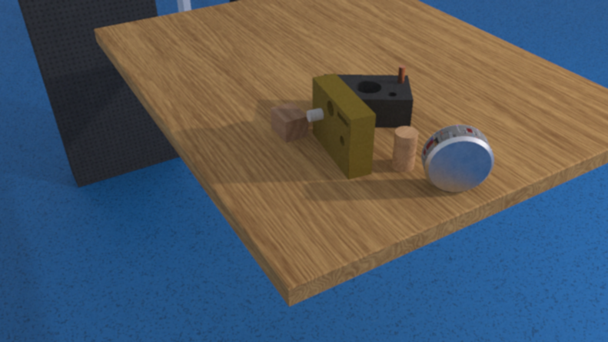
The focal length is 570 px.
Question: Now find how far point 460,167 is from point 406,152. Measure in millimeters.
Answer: 77 millimeters

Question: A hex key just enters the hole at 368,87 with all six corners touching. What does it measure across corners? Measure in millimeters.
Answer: 40 millimeters

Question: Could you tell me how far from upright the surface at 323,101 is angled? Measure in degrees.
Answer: 1°

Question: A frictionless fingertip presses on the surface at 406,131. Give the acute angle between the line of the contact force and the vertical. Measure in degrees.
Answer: 0°

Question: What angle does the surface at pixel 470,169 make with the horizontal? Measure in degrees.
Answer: 90°

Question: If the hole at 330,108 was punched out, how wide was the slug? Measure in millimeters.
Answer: 22 millimeters

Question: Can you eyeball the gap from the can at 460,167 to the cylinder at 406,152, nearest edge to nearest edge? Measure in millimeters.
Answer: 20 millimeters

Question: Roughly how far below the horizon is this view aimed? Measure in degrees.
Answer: 36°

